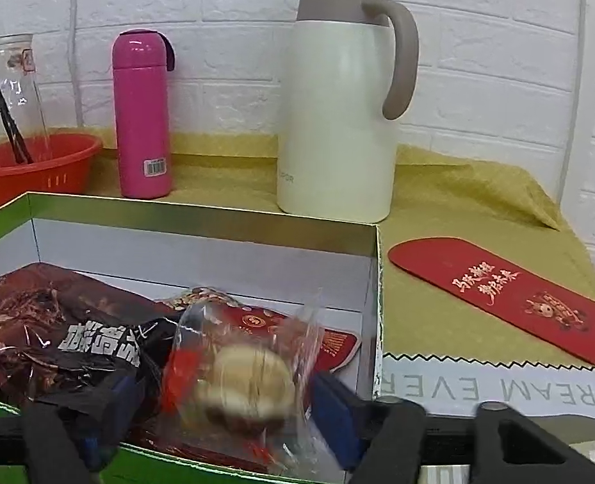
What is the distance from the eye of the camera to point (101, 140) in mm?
552

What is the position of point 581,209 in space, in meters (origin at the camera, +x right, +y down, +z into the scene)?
(0.396, -0.048, 0.578)

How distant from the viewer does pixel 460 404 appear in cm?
25.5

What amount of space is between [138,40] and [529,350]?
47.9 centimetres

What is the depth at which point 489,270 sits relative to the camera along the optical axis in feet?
1.347

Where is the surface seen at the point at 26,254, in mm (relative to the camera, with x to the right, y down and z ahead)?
(-218, 9, 343)

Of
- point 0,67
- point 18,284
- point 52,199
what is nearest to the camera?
point 18,284

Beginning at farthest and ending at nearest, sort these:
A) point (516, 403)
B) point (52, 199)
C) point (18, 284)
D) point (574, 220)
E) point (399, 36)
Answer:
1. point (574, 220)
2. point (399, 36)
3. point (52, 199)
4. point (516, 403)
5. point (18, 284)

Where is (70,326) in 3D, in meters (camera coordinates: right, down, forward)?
(-0.101, 0.038, 0.194)

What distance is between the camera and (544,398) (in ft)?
0.844

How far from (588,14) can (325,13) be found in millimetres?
353

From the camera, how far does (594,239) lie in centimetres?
59.2

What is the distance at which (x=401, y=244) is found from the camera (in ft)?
1.489

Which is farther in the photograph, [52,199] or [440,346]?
[52,199]

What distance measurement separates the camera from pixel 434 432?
3.27 inches

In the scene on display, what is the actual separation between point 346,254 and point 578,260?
0.303 m

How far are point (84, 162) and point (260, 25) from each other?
26.6 cm

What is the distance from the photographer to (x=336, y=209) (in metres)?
0.489

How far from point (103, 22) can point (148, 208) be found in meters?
0.367

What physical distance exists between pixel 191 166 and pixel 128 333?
0.432m

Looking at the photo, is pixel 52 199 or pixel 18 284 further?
pixel 52 199

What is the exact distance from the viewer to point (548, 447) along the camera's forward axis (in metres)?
0.071

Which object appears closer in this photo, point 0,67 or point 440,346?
point 440,346
